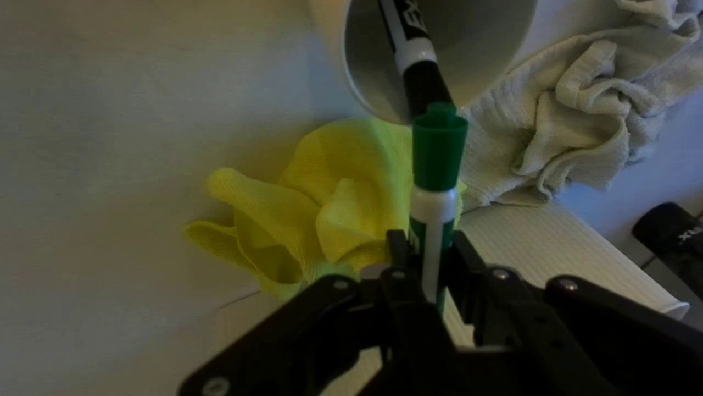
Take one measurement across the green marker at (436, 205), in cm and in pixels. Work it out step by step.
Real size ≈ 1.5 cm
Opposite edges: (411, 202), (455, 208)
Apparent size = √((455 - 411)² + (208 - 202)²) = 44 px
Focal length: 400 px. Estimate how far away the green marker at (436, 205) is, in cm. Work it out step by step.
Depth = focal length × real size / apparent size = 400 × 1.5 / 44 = 13.6 cm
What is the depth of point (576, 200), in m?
0.462
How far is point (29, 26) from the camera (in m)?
0.195
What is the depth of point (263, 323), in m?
0.102
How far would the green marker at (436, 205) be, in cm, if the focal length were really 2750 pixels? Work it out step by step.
Depth = focal length × real size / apparent size = 2750 × 1.5 / 44 = 93.8 cm
